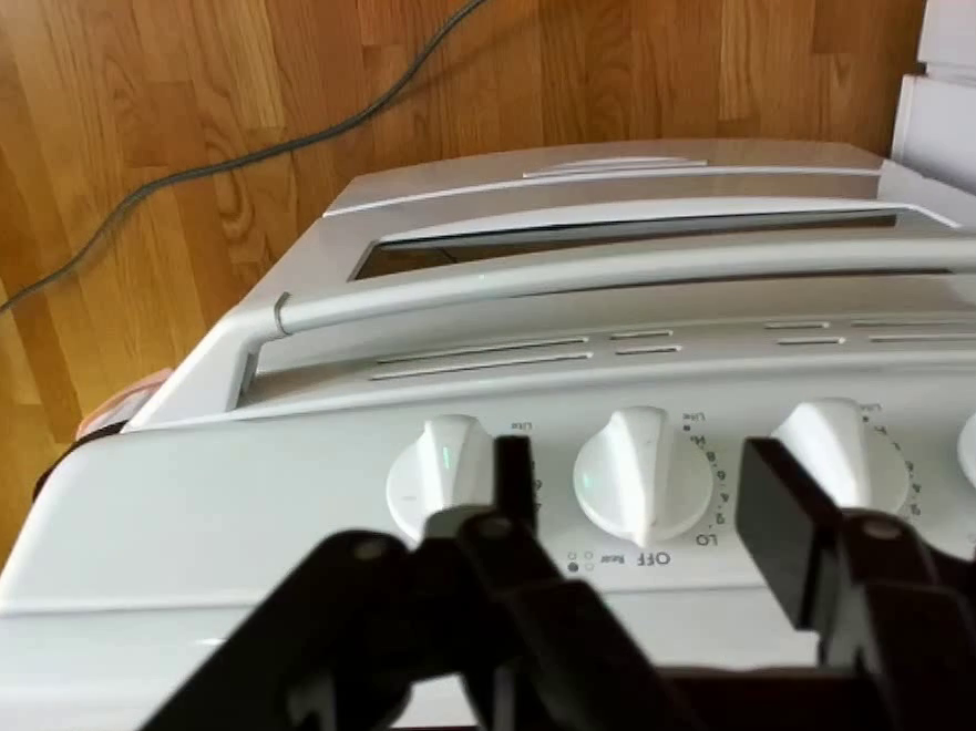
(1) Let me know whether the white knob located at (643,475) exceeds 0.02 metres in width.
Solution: yep
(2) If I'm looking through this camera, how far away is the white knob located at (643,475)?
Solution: Its depth is about 0.287 metres.
